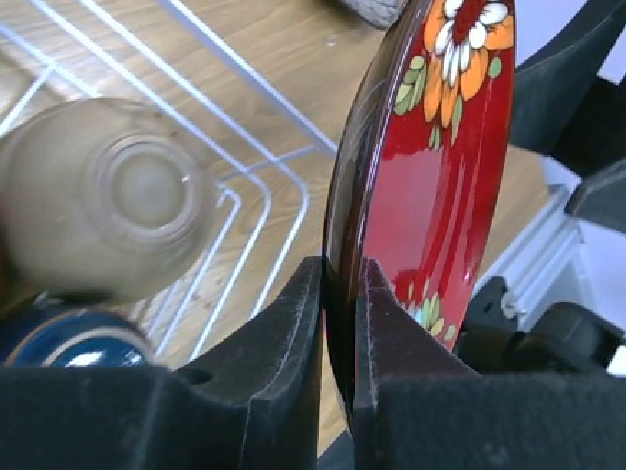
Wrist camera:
Q1. Measure the straight-line distance from the spot at pixel x=475, y=206 to the spot at pixel x=234, y=135. Give it in inches. Tell me briefly.
A1. Looks like 8.7in.

Q2. Measure the straight-line distance from the spot at pixel x=346, y=109 to the spot at pixel x=481, y=351. Give it in inches. Tell me briefly.
A2. Looks like 9.8in.

Q3. Measure the straight-line distance from the spot at pixel x=484, y=368 to the spot at pixel x=3, y=223. Give it in inches. Tell me briefly.
A3. Looks like 15.4in.

Q4. Distance of the spot at pixel x=234, y=135 from the lens? Give it in inches. Tell me briefly.
A4. 15.7in, roughly.

Q5. Is the spot at pixel x=346, y=109 less than 7.9in out from the lens? Answer yes or no.
A5. No

